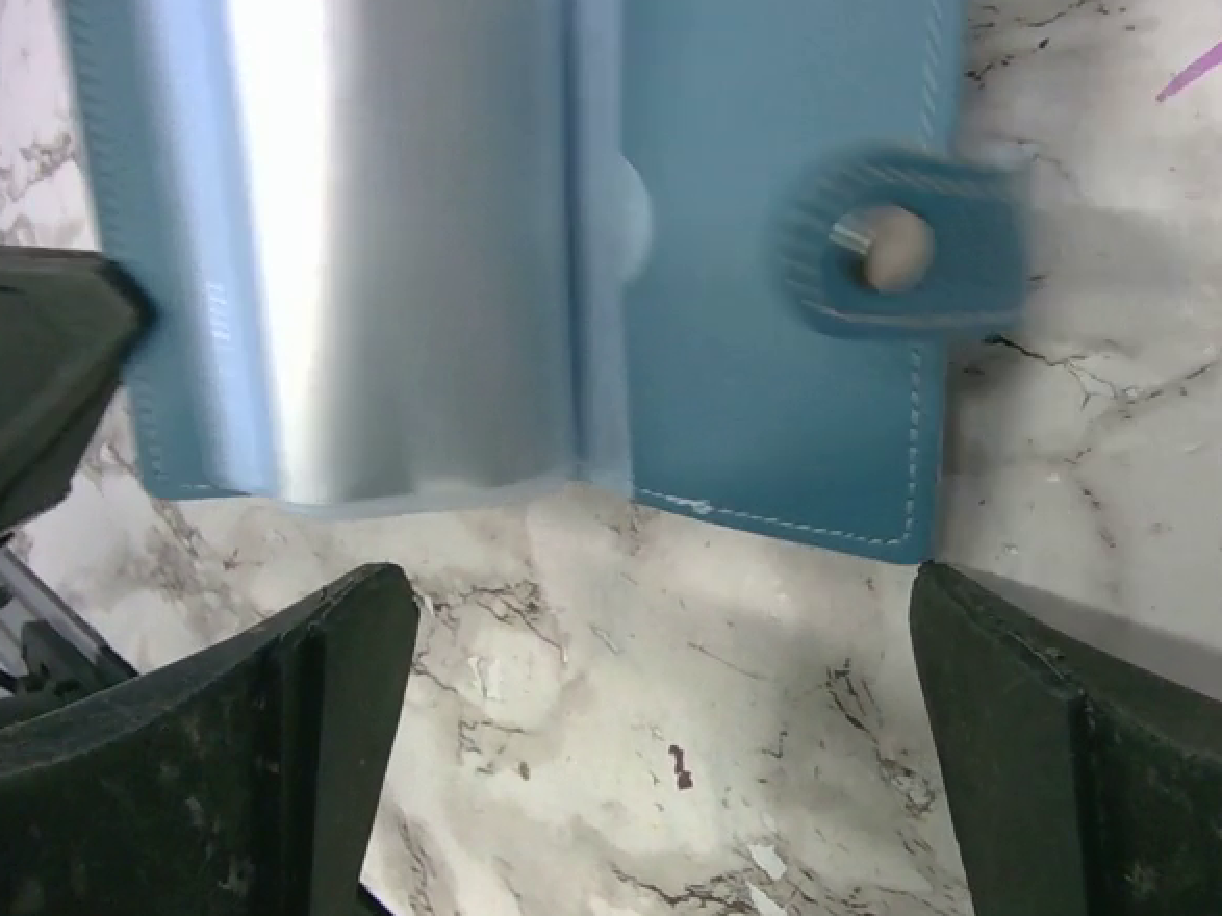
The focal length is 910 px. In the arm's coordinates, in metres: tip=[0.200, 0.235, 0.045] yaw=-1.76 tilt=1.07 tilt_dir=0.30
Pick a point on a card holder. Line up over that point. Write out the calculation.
Card holder: pixel (504, 198)
Going straight down, the gripper lands at: (777, 569)
Gap right in the picture ≈ -0.017 m
Gap up in the picture ≈ 0.063 m
Picture right, in the arm's axes = (cos(yaw), sin(yaw)) = (cos(-1.76), sin(-1.76)) = (-0.188, -0.982)
Picture up, in the arm's axes = (-sin(yaw), cos(yaw)) = (0.982, -0.188)
Move = gap right × picture right + gap up × picture up = -0.017 × (-0.188, -0.982) + 0.063 × (0.982, -0.188) = (0.065, 0.005) m
Goal = tip + move = (0.200, 0.235) + (0.065, 0.005) = (0.265, 0.240) m
Distance to move = √(0.065² + 0.005²) = 0.065 m
Lined up before moving (within 0.02 m)? 0.065 ≥ 0.02, so no
